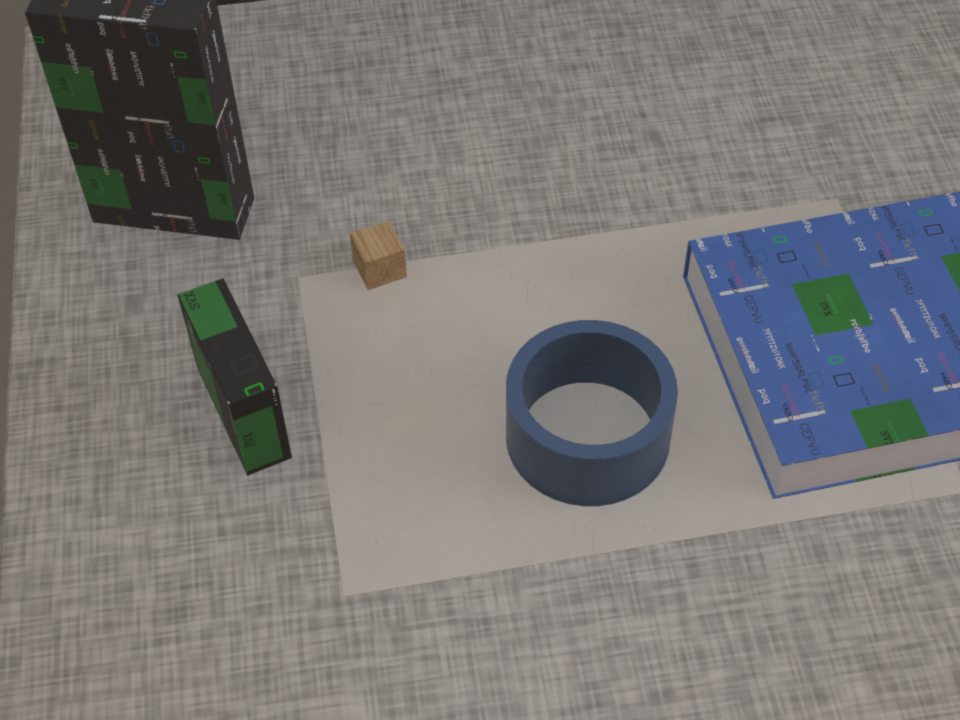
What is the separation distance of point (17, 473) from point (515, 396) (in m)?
0.286

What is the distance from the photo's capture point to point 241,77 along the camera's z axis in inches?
41.00

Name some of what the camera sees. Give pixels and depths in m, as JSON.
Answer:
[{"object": "cube", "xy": [378, 255], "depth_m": 0.906}]

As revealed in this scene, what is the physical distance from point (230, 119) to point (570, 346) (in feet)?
0.812

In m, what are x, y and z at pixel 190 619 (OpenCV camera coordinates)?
(-0.153, 0.137, 0.790)

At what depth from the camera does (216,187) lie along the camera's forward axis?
91.3 cm

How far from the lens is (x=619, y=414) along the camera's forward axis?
2.838ft

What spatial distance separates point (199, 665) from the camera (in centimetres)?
77.4

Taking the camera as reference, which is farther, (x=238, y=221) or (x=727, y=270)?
(x=238, y=221)

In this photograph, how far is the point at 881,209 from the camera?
912 mm

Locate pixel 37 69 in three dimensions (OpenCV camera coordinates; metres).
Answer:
(-0.310, -0.204, 1.049)

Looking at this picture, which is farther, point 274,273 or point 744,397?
point 274,273

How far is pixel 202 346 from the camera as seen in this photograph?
0.811 metres

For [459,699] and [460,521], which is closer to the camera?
[459,699]

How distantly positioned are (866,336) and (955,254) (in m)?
0.087

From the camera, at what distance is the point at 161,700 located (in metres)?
0.762

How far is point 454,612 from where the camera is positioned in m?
0.790

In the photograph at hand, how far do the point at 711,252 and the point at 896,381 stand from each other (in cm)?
13.4
